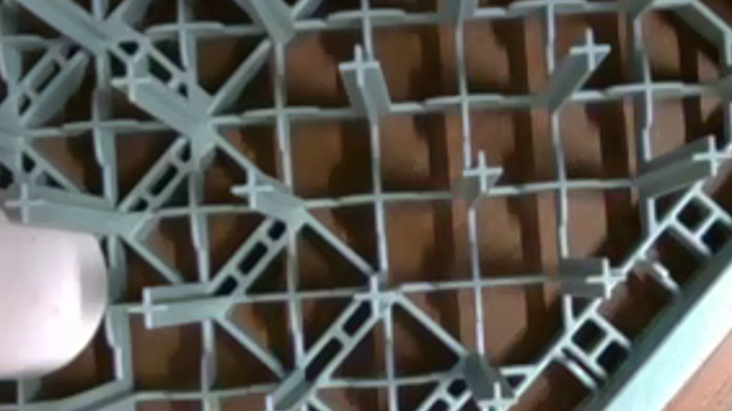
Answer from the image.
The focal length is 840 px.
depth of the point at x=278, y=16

The depth of the point at x=278, y=16 is 0.346 m.

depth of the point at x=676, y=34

The depth of the point at x=676, y=34 is 0.362 m.

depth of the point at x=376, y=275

The depth of the point at x=376, y=275 is 0.353 m.

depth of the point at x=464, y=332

The depth of the point at x=464, y=332 is 0.354 m.

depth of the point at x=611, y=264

The depth of the point at x=611, y=264 is 0.355 m.

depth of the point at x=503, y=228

The depth of the point at x=503, y=228 is 0.360 m.

